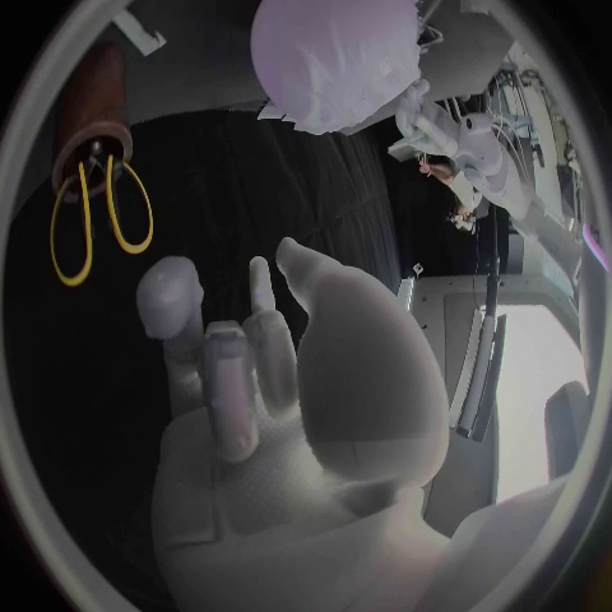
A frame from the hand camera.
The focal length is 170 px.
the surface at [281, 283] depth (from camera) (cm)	74.6
